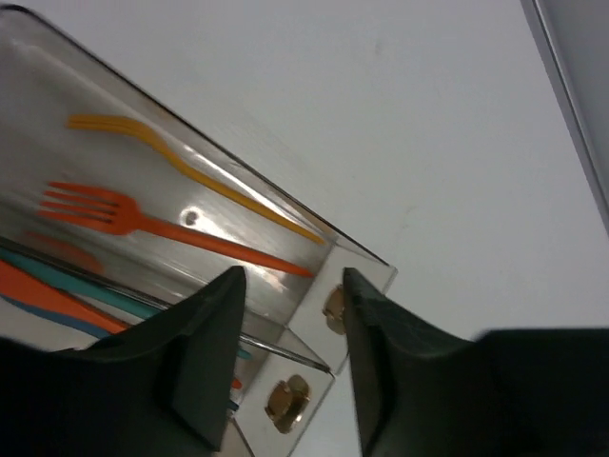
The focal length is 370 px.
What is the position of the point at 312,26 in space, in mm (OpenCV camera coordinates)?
(6, -135, 240)

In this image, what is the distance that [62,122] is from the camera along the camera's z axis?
0.183 metres

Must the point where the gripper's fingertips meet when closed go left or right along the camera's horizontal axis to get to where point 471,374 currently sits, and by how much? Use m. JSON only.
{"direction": "right", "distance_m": 0.022}

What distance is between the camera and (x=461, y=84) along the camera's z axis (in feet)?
1.065

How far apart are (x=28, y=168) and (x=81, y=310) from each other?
0.078m

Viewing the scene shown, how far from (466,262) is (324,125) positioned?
23.1 cm

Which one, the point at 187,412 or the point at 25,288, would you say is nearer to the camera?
the point at 187,412

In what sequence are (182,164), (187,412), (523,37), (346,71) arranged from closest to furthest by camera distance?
(187,412) < (182,164) < (346,71) < (523,37)

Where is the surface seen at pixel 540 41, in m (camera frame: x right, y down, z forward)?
(0.250, -0.200, 0.380)

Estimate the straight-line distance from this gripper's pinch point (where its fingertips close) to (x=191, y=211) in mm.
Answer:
103

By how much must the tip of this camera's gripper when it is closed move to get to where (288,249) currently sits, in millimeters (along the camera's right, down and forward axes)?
(-5, -3, 119)

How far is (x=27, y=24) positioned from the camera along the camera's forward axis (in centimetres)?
16.8

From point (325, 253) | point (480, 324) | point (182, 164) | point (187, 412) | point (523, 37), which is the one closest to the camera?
point (187, 412)

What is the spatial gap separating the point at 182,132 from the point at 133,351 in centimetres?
17.1

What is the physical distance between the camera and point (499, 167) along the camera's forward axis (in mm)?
381

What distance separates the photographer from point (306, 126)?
0.254 m

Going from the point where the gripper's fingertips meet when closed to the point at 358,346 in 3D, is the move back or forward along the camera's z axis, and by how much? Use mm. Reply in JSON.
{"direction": "back", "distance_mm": 60}

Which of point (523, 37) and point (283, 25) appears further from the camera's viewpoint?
point (523, 37)

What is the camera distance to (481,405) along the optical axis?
34 millimetres

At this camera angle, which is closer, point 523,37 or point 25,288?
point 25,288

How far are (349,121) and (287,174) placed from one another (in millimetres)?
64

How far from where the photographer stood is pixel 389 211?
313mm

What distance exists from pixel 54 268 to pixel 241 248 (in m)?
0.105

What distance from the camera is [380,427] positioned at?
2.68 inches

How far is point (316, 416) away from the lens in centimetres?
32.6

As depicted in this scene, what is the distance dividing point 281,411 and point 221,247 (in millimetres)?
119

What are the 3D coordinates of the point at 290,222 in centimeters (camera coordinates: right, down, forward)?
(-0.9, -0.7, 26.4)
